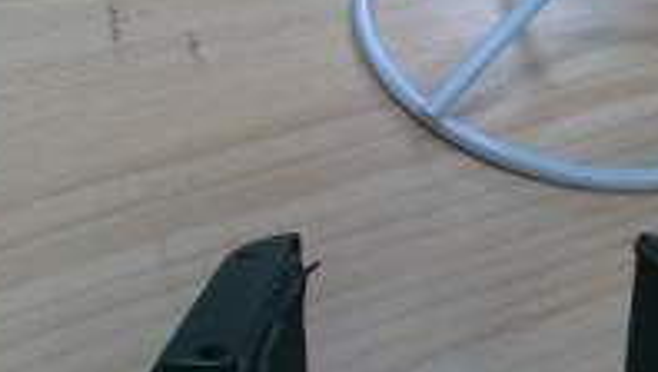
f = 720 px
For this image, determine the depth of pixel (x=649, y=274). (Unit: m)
0.092 metres
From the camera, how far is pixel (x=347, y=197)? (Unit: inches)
7.2 inches
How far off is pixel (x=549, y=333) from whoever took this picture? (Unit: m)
0.156 metres
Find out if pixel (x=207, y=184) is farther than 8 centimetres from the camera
Yes
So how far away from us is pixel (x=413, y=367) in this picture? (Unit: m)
0.152 metres
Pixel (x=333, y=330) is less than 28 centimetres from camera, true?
Yes
